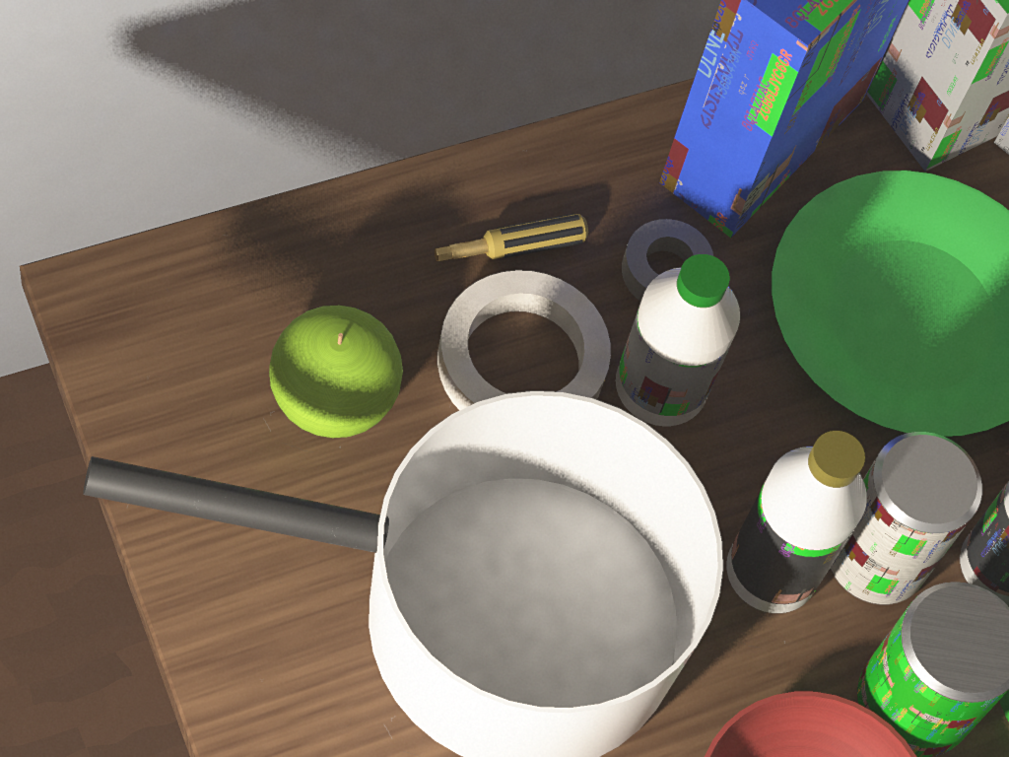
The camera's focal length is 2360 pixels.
Input: Estimate the distance that separates the pot at (509, 569) and the can at (908, 516). Report lengths in metres.
Output: 0.25 m
Input: Can you tell if the point at (656, 8) is more than 5 m away from the camera?
Output: No
Input: I'm trying to figure out how much farther back the point at (905, 57) is than the can at (908, 516). Any idea (metres)?
Output: 0.22 m
Input: Between the point at (873, 88) and the point at (802, 468), which is at greater depth?
Output: The point at (873, 88)
Input: From where the camera stands, is the point at (179, 733) or the point at (854, 528) closer?
Output: The point at (854, 528)
Input: depth of the pot at (509, 569)
Report lengths in metres.
Output: 1.46 m
Input: Taking depth into account, what's the distance between the point at (656, 8) and the point at (873, 88) (metres)?
Output: 0.51 m
Input: What distance separates the point at (428, 557) from the camera (metres)?
Output: 1.46 m
